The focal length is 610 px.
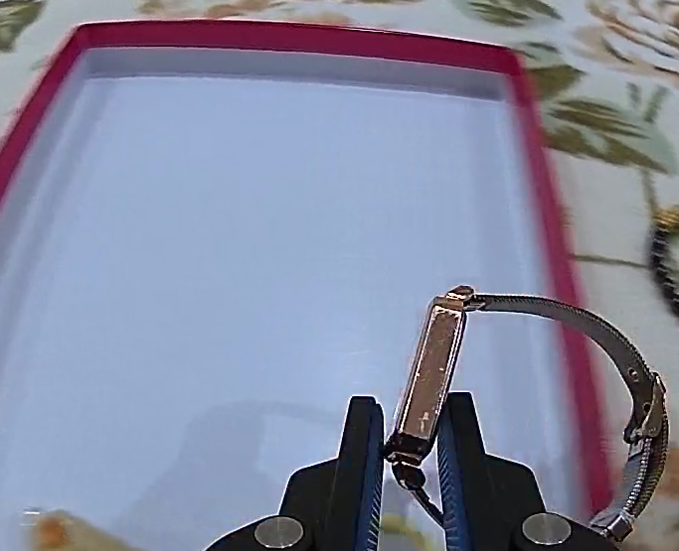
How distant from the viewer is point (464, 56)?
0.873 ft

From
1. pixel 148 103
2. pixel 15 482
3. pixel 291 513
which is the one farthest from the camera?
pixel 148 103

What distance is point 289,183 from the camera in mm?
242

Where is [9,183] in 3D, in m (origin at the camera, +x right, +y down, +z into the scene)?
(-0.132, -0.035, 0.216)

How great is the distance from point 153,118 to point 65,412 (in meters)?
0.137

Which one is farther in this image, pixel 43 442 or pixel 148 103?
pixel 148 103

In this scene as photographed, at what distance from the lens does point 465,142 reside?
25.8cm

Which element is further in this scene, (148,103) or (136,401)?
(148,103)

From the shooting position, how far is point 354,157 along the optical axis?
25.1 cm

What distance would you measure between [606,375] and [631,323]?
0.091 ft

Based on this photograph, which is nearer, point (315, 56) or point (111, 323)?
point (111, 323)

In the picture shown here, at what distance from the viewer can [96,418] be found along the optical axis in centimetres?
18.3

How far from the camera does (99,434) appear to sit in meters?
0.180

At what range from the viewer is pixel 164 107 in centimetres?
26.3

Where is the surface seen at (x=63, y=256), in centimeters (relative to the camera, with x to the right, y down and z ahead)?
(-10.6, -0.7, 21.7)

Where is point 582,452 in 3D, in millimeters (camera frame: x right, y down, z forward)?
(71, 54, 168)

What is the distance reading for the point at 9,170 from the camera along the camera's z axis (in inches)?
8.50

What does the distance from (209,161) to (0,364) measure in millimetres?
116

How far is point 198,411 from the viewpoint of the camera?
0.614 feet

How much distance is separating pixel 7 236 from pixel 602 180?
25.4 cm

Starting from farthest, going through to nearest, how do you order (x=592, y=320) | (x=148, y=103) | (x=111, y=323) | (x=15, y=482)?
1. (x=148, y=103)
2. (x=111, y=323)
3. (x=15, y=482)
4. (x=592, y=320)

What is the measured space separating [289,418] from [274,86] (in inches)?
6.20

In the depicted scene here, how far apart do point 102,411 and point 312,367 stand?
71mm
